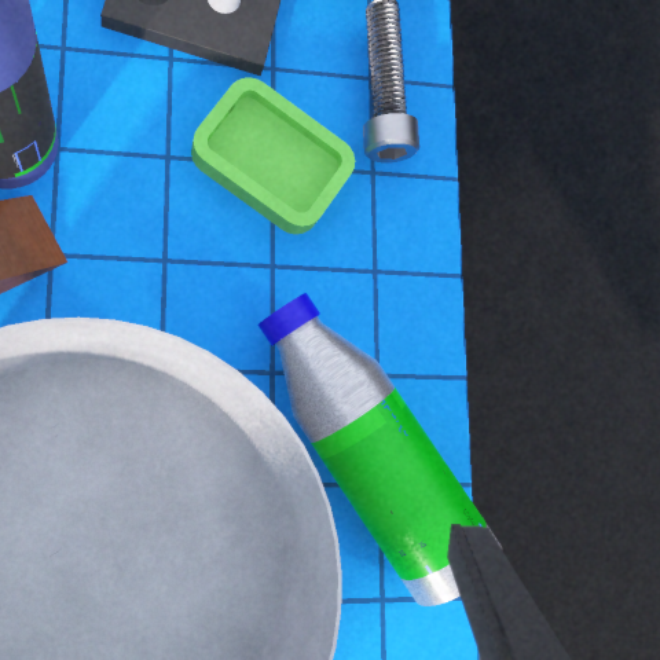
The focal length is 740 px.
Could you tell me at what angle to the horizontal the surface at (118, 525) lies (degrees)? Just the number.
0
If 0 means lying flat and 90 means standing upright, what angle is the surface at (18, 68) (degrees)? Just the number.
90
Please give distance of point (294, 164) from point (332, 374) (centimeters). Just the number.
13
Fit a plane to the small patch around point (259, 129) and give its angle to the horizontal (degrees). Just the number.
0
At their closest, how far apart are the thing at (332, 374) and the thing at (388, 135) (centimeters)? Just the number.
9
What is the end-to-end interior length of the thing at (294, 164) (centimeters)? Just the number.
7
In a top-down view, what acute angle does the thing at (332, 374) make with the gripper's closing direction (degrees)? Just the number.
55
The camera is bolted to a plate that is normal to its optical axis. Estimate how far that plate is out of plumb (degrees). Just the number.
72
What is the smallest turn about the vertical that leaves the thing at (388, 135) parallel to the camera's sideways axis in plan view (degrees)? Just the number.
87
